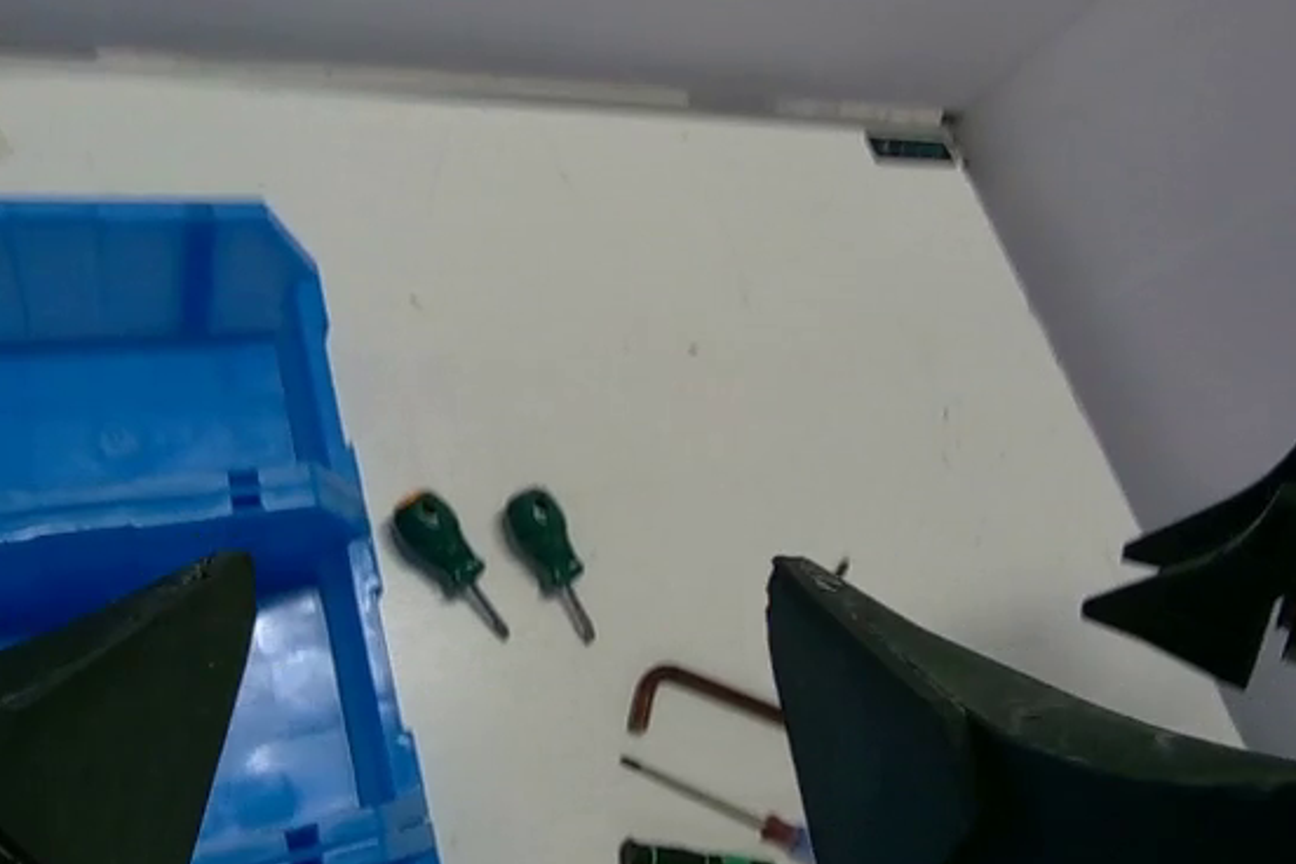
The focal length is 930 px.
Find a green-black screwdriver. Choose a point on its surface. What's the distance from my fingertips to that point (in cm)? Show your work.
Where the fingertips would meet: pixel (505, 575), depth ≈ 14.9 cm
Green-black screwdriver: pixel (428, 531), depth ≈ 51.3 cm
Ahead = object depth - fingertip depth = 51.3 - 14.9 = 36.4 cm
Right of the fingertips ≈ -5.6 cm
Down from the fingertips ≈ 1.7 cm
Total distance = √(ahead² + right² + down²) = √(36.4² + (-5.6)² + 1.7²) = 36.9 cm
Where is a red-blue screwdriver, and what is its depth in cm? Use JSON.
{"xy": [773, 827], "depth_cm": 54.7}
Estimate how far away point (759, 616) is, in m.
0.606
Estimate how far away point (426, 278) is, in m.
0.614
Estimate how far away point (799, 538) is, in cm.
64.2
